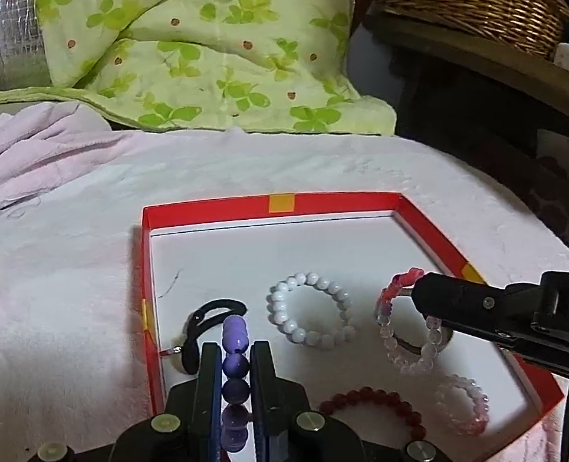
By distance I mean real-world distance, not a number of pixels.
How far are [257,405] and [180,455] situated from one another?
0.083 feet

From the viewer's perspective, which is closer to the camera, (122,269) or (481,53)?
(122,269)

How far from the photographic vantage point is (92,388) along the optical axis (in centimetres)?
18.3

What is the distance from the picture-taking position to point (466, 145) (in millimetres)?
937

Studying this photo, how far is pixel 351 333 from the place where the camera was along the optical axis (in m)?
0.239

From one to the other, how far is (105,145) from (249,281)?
0.335 m

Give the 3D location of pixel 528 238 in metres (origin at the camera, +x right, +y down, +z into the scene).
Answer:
(0.354, 0.003, 0.434)

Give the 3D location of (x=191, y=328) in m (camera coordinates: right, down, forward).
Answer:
(-0.058, 0.062, 0.217)

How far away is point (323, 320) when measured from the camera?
24.7 cm

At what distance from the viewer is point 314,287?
0.899 feet

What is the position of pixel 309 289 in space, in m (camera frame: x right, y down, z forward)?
(0.020, 0.044, 0.272)

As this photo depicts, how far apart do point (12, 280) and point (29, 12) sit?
0.765 metres

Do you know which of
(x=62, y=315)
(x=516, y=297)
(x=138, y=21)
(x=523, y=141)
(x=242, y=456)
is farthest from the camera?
(x=523, y=141)

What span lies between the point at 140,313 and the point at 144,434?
0.187 meters

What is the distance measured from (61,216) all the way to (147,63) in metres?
0.464

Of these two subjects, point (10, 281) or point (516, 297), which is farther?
point (10, 281)

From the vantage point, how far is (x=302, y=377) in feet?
0.679

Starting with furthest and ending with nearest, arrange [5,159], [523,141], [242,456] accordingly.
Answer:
[523,141]
[5,159]
[242,456]

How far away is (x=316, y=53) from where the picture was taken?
0.776 m

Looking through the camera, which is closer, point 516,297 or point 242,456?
point 516,297

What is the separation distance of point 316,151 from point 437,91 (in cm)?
71.9

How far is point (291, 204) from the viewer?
1.121ft

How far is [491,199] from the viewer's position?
0.512m
